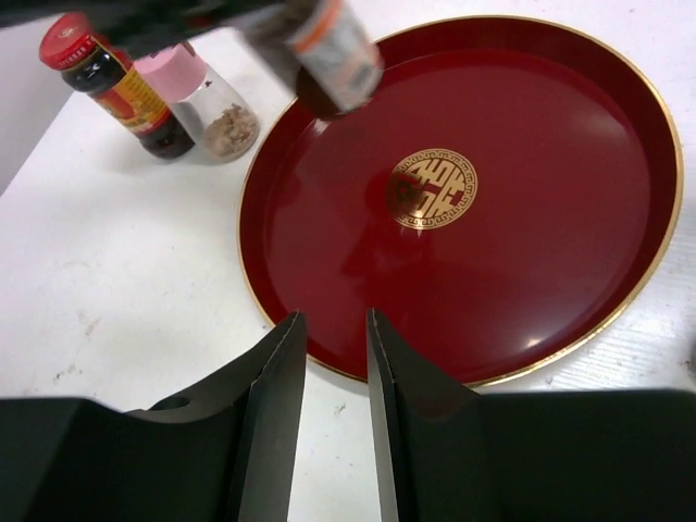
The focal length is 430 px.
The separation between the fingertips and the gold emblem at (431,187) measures 19.8 centimeters.
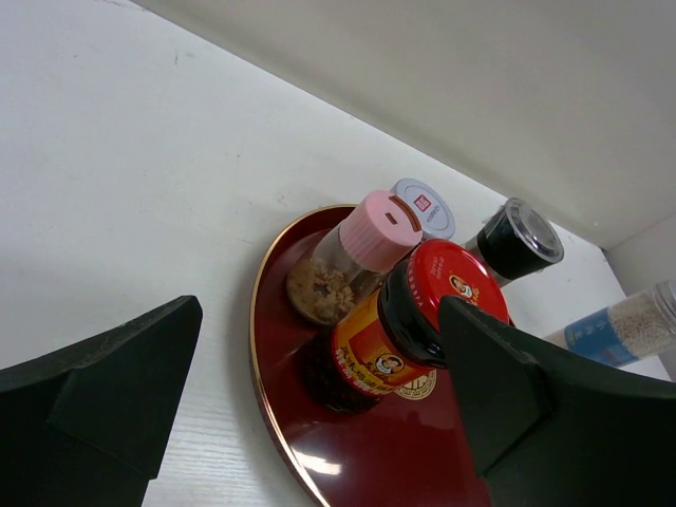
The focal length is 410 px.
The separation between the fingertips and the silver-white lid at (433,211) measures 20.4 centimeters.
